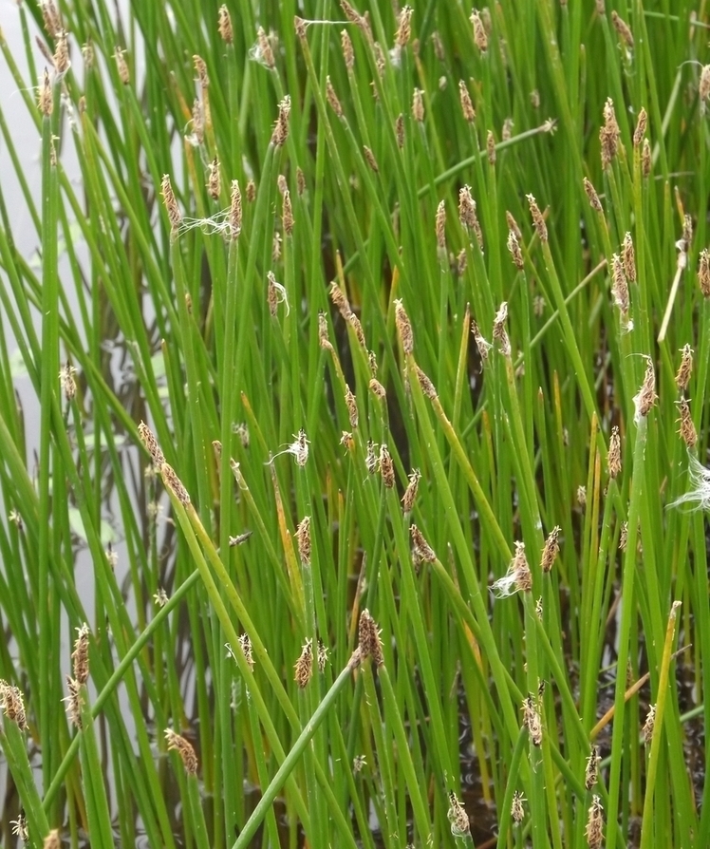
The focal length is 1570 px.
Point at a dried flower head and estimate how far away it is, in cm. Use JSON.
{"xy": [609, 135], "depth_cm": 42.7}
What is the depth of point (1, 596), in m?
0.527
